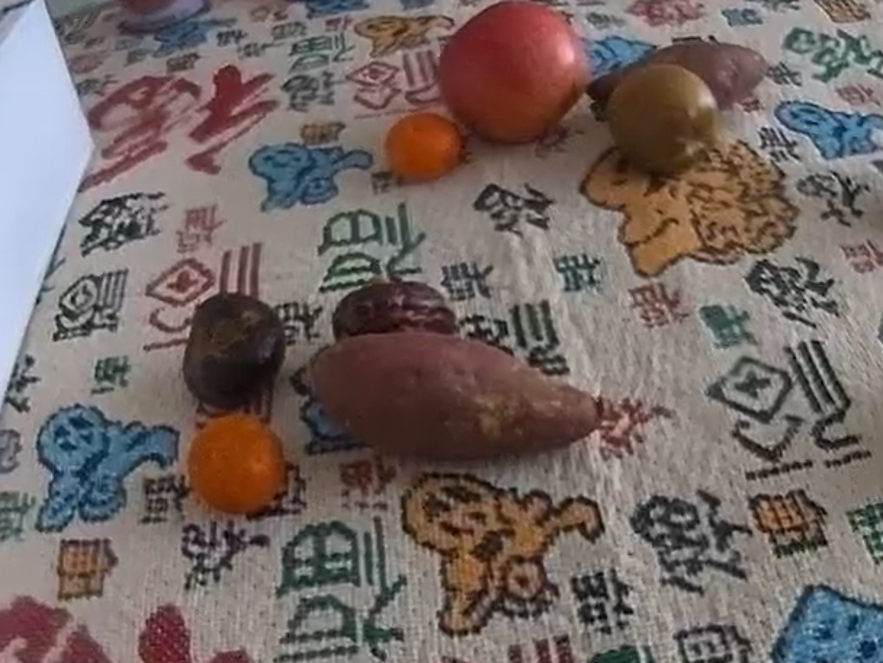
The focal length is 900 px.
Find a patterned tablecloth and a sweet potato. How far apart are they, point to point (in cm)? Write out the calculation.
Patterned tablecloth: at (668, 628), depth ≈ 25.0 cm
Sweet potato: at (450, 403), depth ≈ 27.1 cm
Offset in the image plane ≈ 9.1 cm
Depth offset = 27.1 − 25.0 = 2.1 cm
Distance = √(offset in the image plane² + depth offset²) = √(9.1² + 2.1²) = 9.3 cm
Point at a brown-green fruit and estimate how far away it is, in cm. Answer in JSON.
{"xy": [664, 119], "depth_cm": 36.2}
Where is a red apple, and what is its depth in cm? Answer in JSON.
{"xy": [511, 71], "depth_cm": 37.0}
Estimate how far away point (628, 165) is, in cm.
39.4
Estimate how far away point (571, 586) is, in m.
0.261
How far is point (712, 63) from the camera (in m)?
0.393
